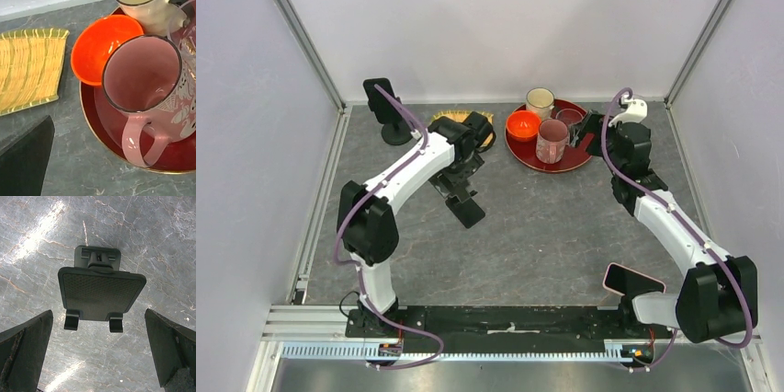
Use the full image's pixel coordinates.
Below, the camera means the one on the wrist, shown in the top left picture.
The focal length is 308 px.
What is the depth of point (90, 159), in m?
0.423
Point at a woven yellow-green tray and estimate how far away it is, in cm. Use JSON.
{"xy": [16, 72], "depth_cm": 54.6}
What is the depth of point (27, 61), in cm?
54.1
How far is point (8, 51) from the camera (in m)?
0.565
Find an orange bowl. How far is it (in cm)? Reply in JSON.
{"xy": [94, 52], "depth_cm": 44.8}
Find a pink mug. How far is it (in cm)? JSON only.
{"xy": [153, 92], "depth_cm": 39.4}
